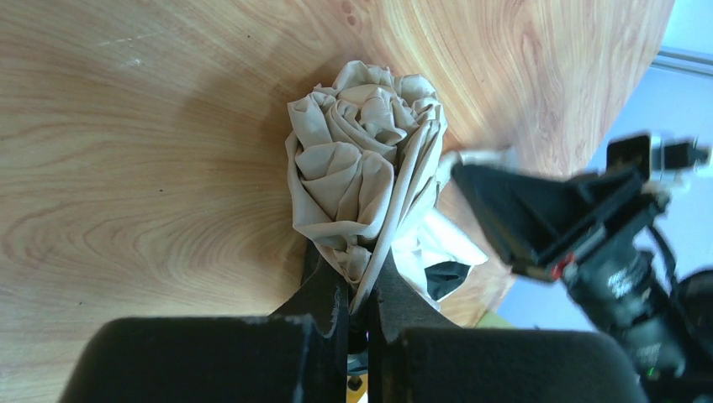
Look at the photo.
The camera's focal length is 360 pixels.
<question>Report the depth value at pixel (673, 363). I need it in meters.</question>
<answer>about 0.241m</answer>
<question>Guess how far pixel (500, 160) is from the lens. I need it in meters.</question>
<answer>about 0.322m</answer>
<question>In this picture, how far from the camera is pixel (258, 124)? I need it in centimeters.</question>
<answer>about 12.7cm</answer>
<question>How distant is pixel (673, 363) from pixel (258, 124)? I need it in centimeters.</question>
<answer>about 30.1cm</answer>
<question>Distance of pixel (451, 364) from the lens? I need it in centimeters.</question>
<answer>about 3.1cm</answer>
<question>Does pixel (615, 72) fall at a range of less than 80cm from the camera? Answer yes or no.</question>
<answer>yes</answer>
